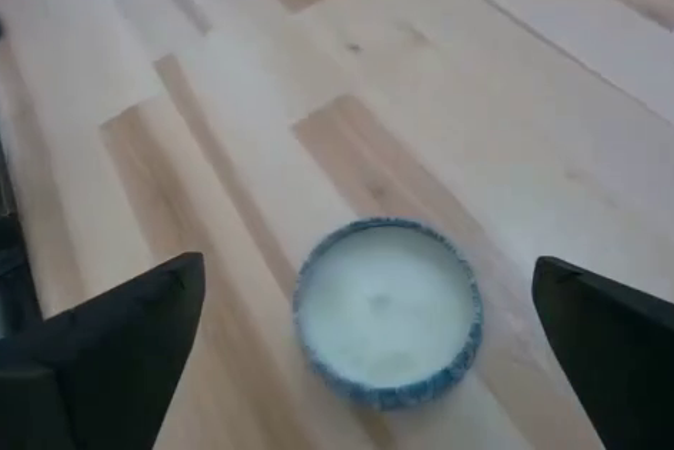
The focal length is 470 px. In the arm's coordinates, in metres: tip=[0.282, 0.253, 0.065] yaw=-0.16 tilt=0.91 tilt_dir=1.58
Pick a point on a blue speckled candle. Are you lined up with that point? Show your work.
Blue speckled candle: at (386, 299)
Spot straight below the gripper: (399, 345)
Gap right in the image: about -0.002 m
Gap up in the image: about 0.010 m
Image right, in the arm's axes = (cos(yaw), sin(yaw)) = (cos(-0.16), sin(-0.16)) = (0.987, -0.159)
Image up, in the arm's axes = (-sin(yaw), cos(yaw)) = (0.159, 0.987)
Move = gap right * image right + gap up * image up = -0.002 * (0.987, -0.159) + 0.010 * (0.159, 0.987) = (0.000, 0.010) m
Target = tip + move = (0.282, 0.253) + (0.000, 0.010) = (0.282, 0.263) m
Length of the move = sqrt(0.000^2 + 0.010^2) = 0.010 m
Lined up (within 0.02 m)? 0.010 < 0.02, so yes
